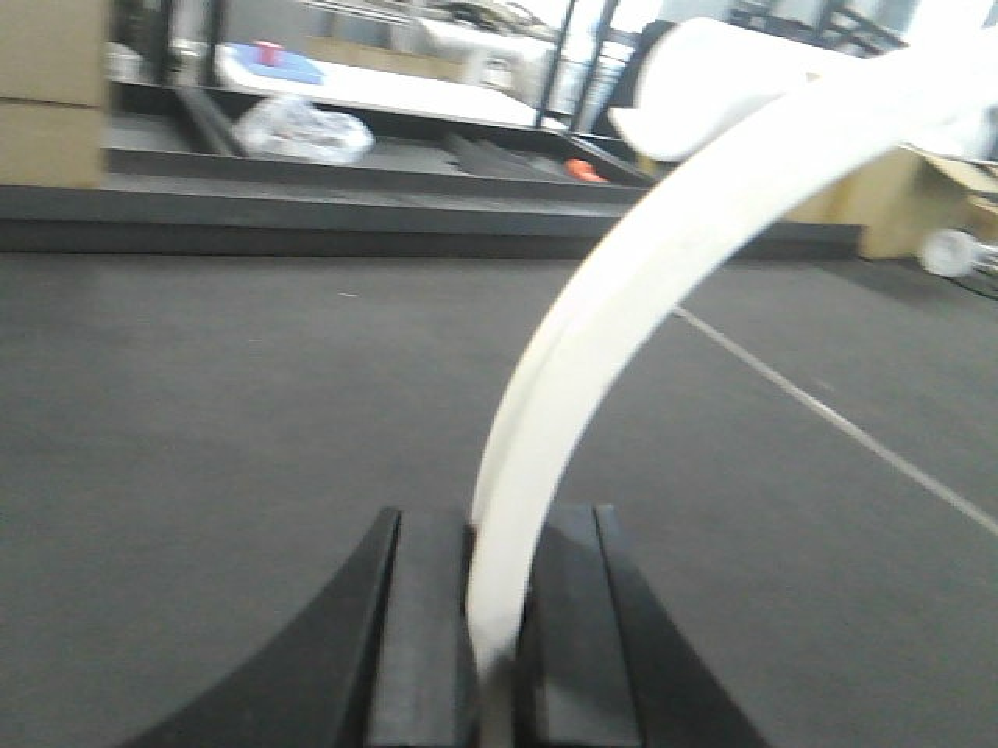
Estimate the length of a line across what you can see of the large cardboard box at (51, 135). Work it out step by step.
True size: about 9.1 cm
Edges: (51, 105), (51, 186)
Apparent size = 186 - 105 = 81 px
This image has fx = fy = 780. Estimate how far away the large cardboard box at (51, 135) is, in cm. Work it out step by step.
Distance = focal length * true size / apparent size = 780 * 9.1 / 81 = 87.6 cm
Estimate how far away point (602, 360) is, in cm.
9.4
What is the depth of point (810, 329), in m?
1.33
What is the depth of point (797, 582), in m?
0.65
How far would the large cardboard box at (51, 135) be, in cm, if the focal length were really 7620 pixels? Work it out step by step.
Distance = focal length * true size / apparent size = 7620 * 9.1 / 81 = 856.1 cm
